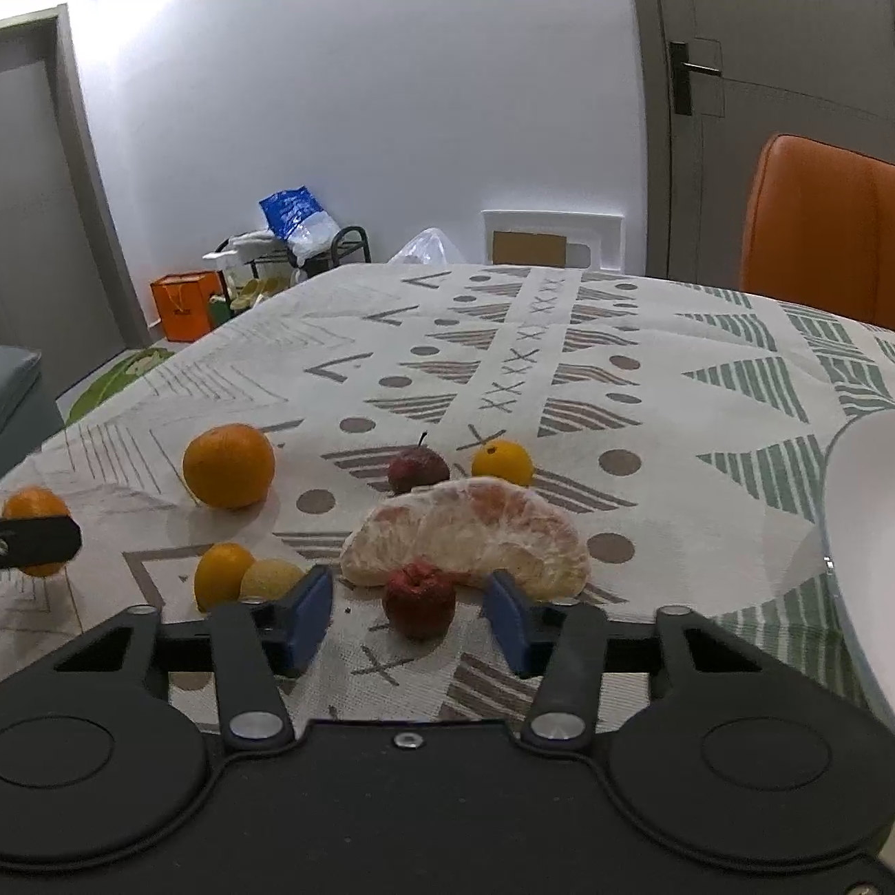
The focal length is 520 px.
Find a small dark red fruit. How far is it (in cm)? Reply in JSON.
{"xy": [418, 601], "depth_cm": 16.1}
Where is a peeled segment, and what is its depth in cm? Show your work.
Pixel: (471, 527)
Edge pixels: (360, 526), (585, 544)
Apparent size = sqrt((585 - 360)^2 + (544 - 526)^2) = 226 px
Physical size: about 8.3 cm
Distance from the camera = focal length * physical size / apparent size = 520 * 8.3 / 226 = 19.1 cm
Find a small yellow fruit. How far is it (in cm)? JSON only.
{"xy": [269, 579], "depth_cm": 16.7}
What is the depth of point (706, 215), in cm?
125.2
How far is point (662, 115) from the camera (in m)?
1.131
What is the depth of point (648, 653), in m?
0.081
